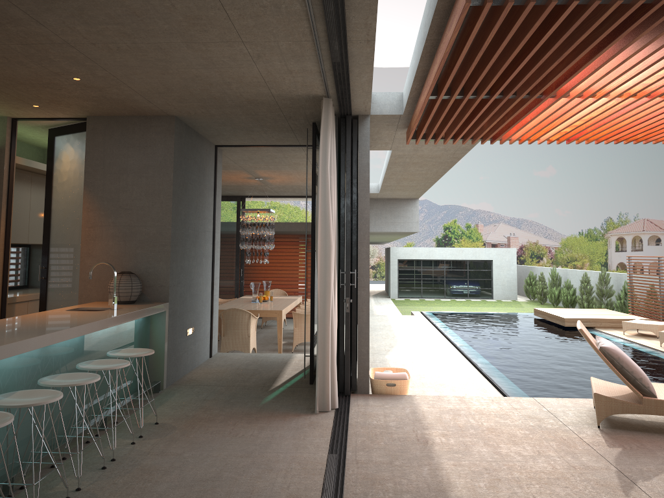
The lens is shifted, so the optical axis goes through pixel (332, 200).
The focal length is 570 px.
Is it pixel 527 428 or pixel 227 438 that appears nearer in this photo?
pixel 227 438

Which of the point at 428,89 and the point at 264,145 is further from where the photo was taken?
the point at 264,145

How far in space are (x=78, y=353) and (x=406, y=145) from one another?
5039 millimetres

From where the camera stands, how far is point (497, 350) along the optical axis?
10.6 meters

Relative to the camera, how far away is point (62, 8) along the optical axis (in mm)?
3572

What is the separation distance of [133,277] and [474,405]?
12.1ft

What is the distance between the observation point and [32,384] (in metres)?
3.90

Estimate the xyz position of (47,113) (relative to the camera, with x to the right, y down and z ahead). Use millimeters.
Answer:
(-3144, -961, 6321)

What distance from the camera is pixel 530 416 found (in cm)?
520

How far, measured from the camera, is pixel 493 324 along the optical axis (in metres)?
14.5

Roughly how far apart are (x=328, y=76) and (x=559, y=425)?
361cm

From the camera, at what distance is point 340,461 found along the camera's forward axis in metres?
4.03

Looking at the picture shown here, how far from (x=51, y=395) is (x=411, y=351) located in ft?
25.7

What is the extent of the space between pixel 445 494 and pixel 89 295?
4364mm

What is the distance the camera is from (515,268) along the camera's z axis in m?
30.9

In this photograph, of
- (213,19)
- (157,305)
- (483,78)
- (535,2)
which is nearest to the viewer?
(535,2)

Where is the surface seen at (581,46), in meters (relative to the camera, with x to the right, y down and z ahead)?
(1.63, -1.01, 3.74)

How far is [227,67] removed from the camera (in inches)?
185

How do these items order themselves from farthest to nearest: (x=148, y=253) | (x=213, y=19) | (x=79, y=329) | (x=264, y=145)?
(x=264, y=145), (x=148, y=253), (x=79, y=329), (x=213, y=19)

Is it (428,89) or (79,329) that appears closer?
(79,329)

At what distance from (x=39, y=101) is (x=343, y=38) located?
356 centimetres

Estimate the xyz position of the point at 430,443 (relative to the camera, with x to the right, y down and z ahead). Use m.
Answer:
(0.77, 1.88, 4.45)

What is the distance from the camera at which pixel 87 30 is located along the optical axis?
154 inches
